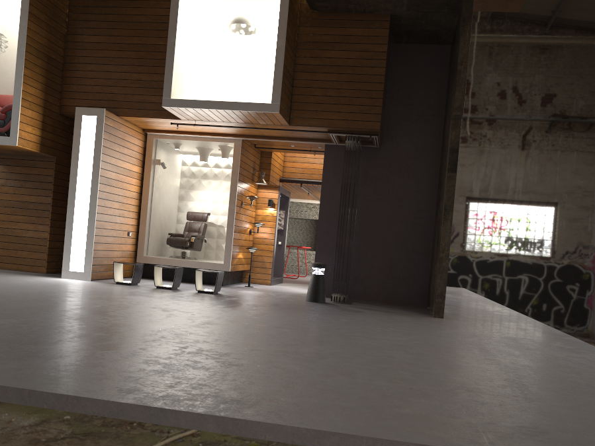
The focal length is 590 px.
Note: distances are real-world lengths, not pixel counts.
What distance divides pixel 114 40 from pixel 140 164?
95.0 inches

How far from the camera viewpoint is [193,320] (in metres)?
6.48

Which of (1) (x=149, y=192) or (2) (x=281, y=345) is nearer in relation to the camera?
(2) (x=281, y=345)

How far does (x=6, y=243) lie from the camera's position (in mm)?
11250

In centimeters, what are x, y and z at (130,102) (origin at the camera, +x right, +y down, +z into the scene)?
(-309, -224, 1099)

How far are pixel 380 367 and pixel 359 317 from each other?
3635 mm

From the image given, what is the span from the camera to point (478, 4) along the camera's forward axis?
15.2 meters

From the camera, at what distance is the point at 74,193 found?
34.6 feet

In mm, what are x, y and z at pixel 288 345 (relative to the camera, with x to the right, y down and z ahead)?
(-86, 1139, 5368)

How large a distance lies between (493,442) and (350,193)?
307 inches

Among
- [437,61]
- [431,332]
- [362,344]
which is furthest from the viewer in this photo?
[437,61]

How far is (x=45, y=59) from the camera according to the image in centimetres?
1069

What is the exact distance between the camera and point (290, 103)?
10.4m

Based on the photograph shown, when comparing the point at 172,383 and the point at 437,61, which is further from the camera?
the point at 437,61

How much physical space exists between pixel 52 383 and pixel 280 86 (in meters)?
7.06

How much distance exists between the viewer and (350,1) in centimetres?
996

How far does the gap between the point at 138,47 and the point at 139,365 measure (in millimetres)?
8381

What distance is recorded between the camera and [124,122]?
1131 cm

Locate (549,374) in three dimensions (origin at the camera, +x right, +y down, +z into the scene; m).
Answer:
(2.20, 1.33, 5.06)

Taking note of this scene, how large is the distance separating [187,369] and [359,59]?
7.61 meters

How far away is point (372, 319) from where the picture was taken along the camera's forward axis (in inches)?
324

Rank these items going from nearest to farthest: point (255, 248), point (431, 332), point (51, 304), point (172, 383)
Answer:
point (172, 383) < point (51, 304) < point (431, 332) < point (255, 248)

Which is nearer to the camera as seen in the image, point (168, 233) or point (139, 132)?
point (139, 132)
